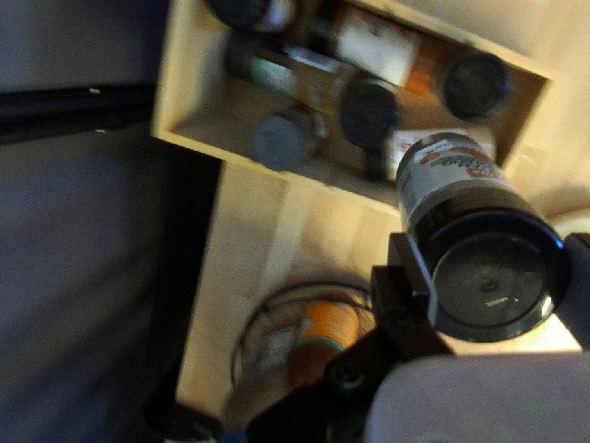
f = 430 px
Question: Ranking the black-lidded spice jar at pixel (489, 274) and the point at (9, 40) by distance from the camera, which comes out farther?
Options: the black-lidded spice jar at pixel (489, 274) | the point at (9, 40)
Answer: the point at (9, 40)

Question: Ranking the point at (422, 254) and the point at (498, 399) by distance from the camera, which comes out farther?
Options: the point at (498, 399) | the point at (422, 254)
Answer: the point at (422, 254)

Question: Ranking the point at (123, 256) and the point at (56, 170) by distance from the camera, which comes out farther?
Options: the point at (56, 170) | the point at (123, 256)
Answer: the point at (123, 256)

